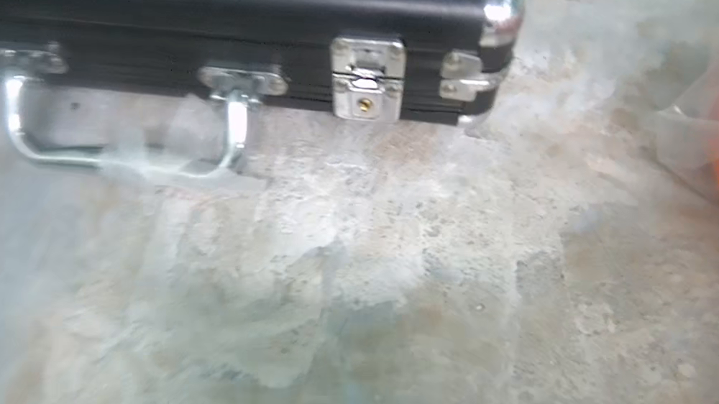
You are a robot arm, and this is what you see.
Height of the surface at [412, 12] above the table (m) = 0.060
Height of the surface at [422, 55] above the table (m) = 0.046
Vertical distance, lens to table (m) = 0.170
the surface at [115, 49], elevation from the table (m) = 0.034
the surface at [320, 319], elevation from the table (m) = 0.000
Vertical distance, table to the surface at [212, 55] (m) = 0.035
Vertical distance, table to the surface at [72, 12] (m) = 0.049
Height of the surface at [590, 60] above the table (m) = 0.000
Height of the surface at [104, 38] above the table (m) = 0.038
